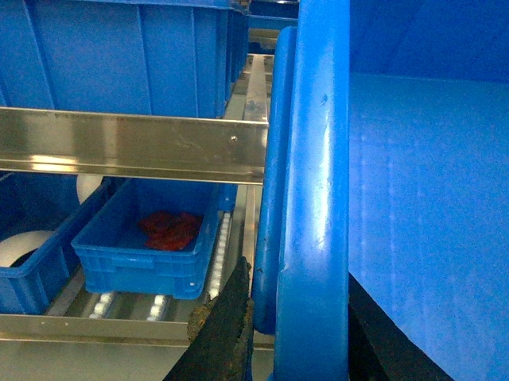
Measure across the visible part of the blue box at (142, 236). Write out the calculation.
Actual size ≈ 34.8 cm
Edge pixels: (81, 232), (213, 242)
Apparent size = √((213 - 81)² + (242 - 232)²) = 132 px
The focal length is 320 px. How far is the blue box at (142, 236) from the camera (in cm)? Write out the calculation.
Distance from the camera = focal length × actual size / apparent size = 320 × 34.8 / 132 = 84.4 cm
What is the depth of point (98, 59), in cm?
41.8
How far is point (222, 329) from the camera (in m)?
0.07
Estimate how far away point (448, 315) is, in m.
0.22
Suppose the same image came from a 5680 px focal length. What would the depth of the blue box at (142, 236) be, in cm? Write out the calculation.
Distance from the camera = focal length × actual size / apparent size = 5680 × 34.8 / 132 = 1497.5 cm
